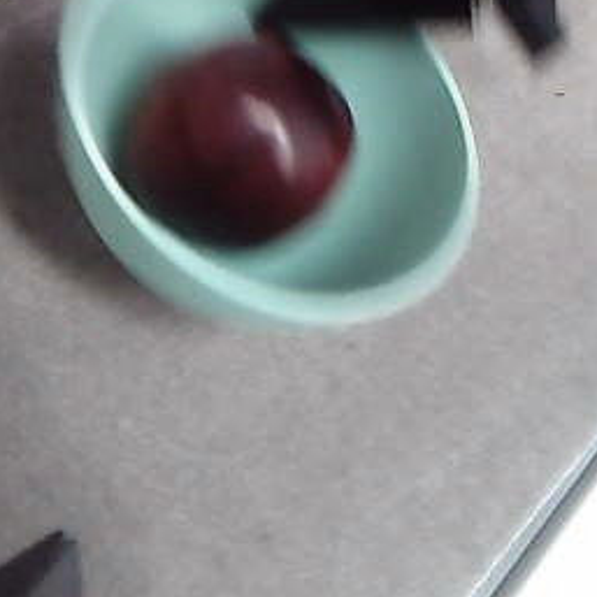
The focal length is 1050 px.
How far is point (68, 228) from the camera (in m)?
0.334
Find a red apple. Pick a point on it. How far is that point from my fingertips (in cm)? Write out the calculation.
Where the fingertips would meet: pixel (386, 556), depth ≈ 12.3 cm
Red apple: pixel (238, 140), depth ≈ 30.4 cm
Forward = object depth − fingertip depth = 30.4 − 12.3 = 18.1 cm
Right of the fingertips ≈ -4.1 cm
Down from the fingertips ≈ -7.7 cm
Total distance = √(forward² + right² + down²) = √(18.1² + (-4.1)² + (-7.7)²) = 20.1 cm
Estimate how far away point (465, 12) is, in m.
0.323
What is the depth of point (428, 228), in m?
0.349
